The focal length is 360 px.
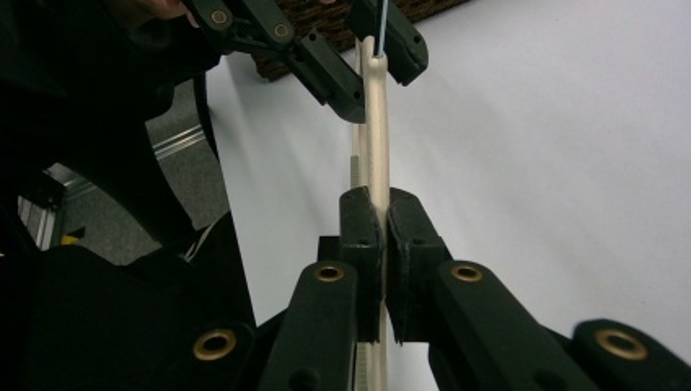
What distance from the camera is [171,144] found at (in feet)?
4.21

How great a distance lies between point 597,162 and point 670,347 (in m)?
0.11

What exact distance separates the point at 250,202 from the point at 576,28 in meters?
0.31

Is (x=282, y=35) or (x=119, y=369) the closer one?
(x=282, y=35)

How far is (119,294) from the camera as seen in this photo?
0.935 feet

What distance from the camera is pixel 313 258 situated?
23.1cm

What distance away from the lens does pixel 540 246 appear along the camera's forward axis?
0.667ft

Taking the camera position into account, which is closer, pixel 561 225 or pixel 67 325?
pixel 561 225

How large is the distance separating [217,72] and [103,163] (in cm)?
16.9

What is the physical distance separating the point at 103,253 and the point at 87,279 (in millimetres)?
1019

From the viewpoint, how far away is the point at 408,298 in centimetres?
7.8

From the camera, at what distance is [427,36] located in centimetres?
33.5

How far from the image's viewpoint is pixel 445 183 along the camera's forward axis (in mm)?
240

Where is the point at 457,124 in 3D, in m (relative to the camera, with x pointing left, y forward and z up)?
(-0.085, 0.268, 0.053)

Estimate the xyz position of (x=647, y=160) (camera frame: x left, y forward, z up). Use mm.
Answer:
(-189, 219, 22)

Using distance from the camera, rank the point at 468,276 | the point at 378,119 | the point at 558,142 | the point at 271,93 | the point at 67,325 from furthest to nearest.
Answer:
the point at 271,93
the point at 67,325
the point at 558,142
the point at 378,119
the point at 468,276

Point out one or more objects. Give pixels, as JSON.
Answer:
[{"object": "hanger", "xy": [375, 123]}]

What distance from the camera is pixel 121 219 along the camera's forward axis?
1.20 metres
